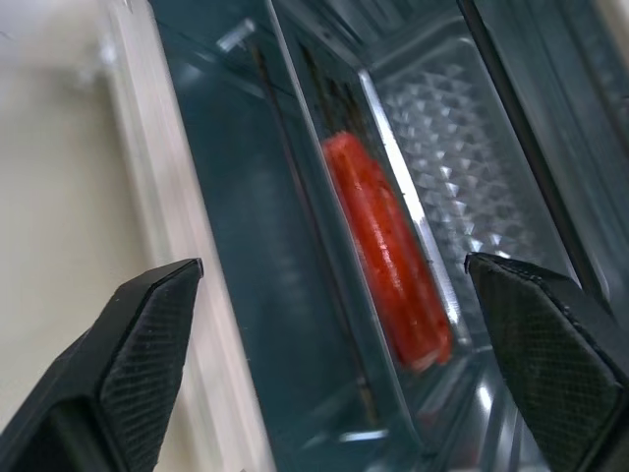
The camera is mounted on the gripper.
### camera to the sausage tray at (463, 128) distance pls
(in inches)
12.3 inches

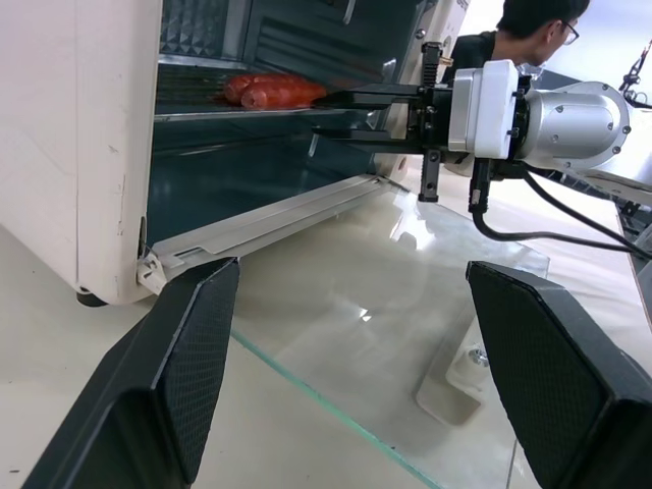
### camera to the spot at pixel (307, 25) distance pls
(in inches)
15.8 inches

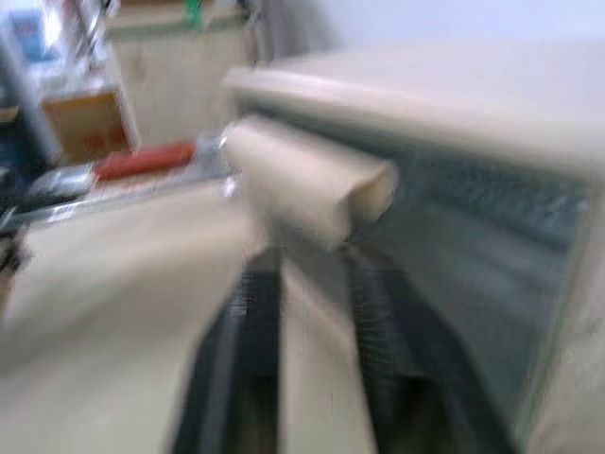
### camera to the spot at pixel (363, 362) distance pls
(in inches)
2.9 inches

